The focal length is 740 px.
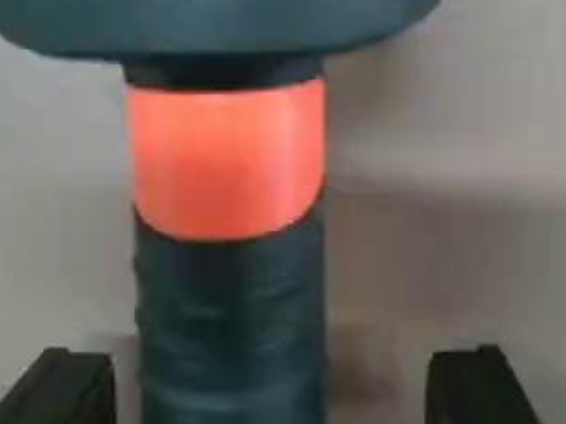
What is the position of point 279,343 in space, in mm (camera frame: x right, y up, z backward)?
(0, -20, -115)

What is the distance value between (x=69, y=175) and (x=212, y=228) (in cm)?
8.9

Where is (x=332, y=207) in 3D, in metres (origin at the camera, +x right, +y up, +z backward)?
(0.012, 0.001, -0.180)

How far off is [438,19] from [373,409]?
0.098 metres

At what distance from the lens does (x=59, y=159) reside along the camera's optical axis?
0.184 metres

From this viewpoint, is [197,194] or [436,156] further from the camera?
[436,156]

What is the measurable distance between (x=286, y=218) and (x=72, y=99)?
3.66 inches

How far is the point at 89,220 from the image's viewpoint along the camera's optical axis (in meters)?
0.185

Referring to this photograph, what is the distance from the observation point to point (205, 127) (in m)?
0.102

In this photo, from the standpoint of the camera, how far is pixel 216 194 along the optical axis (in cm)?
10.5

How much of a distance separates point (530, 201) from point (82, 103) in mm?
113

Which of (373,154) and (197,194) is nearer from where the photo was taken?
(197,194)

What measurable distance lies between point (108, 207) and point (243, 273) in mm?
84

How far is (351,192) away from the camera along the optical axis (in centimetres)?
17.9

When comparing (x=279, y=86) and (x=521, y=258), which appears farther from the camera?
(x=521, y=258)

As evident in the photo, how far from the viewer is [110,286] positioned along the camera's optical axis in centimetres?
18.7

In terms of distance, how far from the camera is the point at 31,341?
19.1cm

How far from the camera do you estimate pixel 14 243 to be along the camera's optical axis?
0.188m

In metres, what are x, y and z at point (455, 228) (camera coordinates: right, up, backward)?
(0.042, -0.004, -0.179)

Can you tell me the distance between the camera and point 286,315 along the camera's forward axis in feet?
0.376
